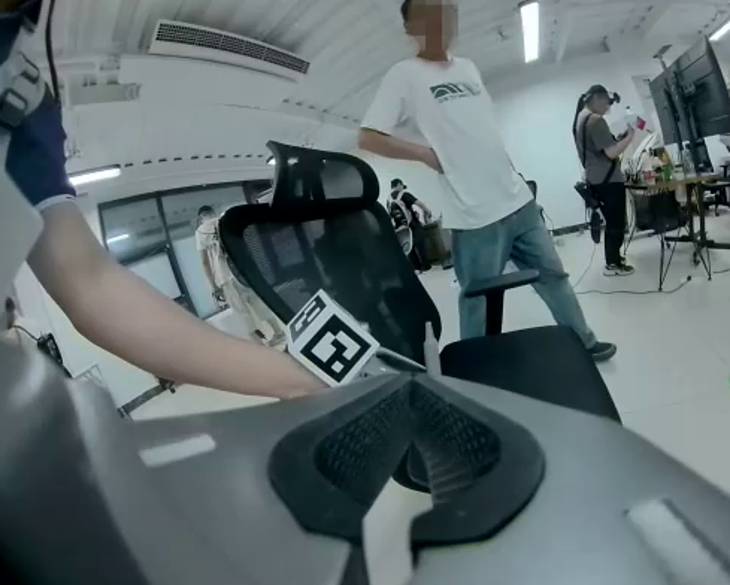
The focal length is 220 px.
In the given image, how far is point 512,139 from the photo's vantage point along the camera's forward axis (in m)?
2.393

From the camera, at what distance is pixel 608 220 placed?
39.75 inches

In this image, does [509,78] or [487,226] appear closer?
[487,226]

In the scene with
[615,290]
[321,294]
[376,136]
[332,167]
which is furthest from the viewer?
[615,290]

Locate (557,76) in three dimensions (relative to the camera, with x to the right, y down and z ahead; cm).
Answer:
(256.2, -305.7, 155.6)

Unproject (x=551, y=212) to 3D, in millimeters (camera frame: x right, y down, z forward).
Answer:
(2767, -1169, 2510)

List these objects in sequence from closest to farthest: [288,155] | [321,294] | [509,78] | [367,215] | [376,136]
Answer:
1. [321,294]
2. [288,155]
3. [367,215]
4. [376,136]
5. [509,78]

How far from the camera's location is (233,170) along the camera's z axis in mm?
3627

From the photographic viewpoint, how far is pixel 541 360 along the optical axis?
0.473 m

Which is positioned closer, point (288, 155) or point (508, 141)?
point (288, 155)

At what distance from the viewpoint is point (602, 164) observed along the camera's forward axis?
2.829 feet

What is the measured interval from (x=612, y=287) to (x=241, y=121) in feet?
14.392

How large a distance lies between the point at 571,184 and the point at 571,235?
2.554 ft

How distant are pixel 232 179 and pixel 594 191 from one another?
5.116 metres

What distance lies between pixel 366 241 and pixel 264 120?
3281 millimetres

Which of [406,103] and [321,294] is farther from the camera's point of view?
[406,103]

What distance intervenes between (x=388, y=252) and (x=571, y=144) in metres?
3.620

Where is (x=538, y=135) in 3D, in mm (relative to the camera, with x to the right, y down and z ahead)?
(2404, -2266, 2143)

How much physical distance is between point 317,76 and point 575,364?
3.320m

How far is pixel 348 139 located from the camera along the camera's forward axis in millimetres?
3767

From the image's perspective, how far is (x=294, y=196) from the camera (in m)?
0.396

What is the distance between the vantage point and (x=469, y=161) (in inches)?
26.67

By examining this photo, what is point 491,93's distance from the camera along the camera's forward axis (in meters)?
2.246
